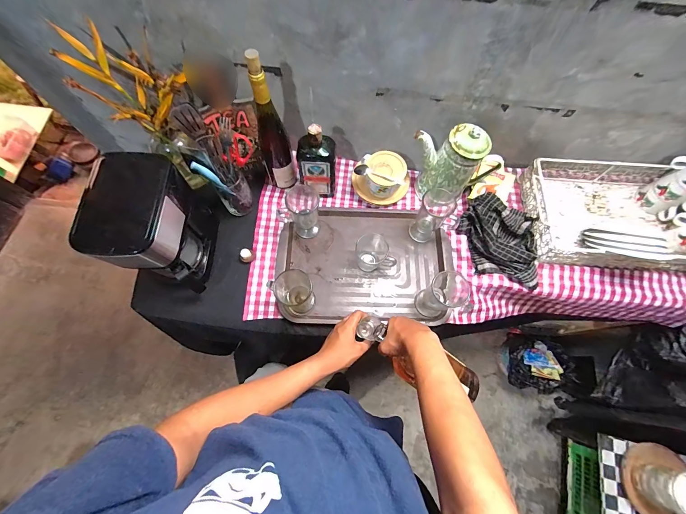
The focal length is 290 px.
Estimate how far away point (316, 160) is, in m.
0.686
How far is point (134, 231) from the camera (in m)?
0.555
